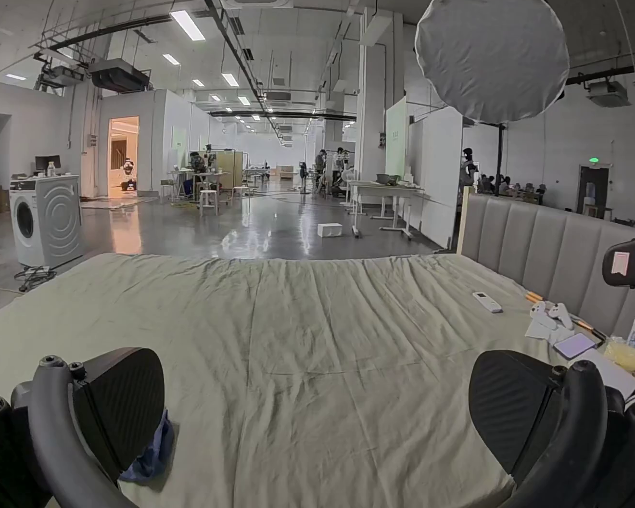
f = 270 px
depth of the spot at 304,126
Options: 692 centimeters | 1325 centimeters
692 centimeters
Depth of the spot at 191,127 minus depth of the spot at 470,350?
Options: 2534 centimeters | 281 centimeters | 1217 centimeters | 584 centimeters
584 centimeters
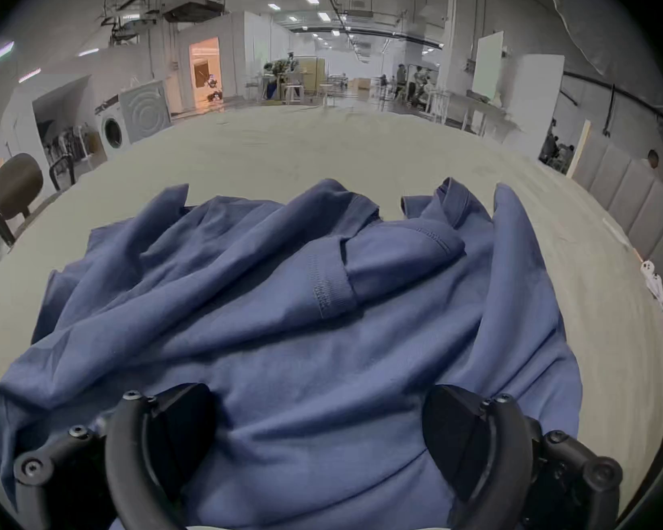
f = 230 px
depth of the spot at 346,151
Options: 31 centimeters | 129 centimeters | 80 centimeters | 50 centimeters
31 centimeters
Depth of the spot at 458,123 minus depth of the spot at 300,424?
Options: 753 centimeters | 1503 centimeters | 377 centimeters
377 centimeters
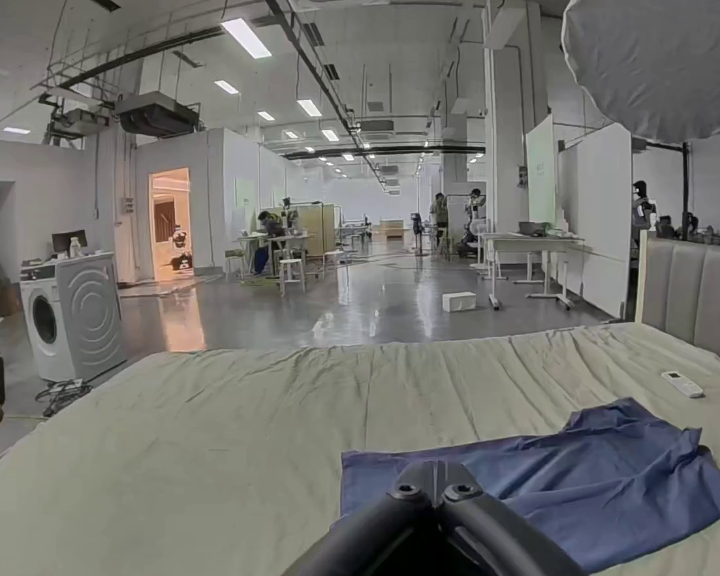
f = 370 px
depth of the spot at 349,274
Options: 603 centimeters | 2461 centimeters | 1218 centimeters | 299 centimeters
603 centimeters
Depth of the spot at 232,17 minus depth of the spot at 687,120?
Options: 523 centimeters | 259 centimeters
259 centimeters
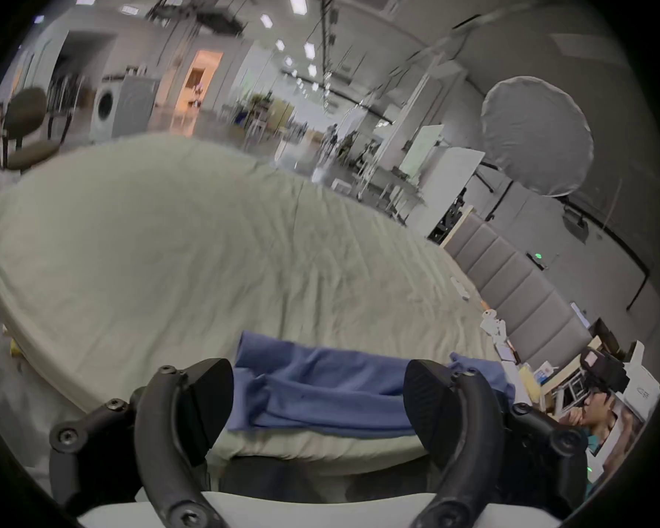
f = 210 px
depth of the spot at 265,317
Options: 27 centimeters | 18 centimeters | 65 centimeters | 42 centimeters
27 centimeters
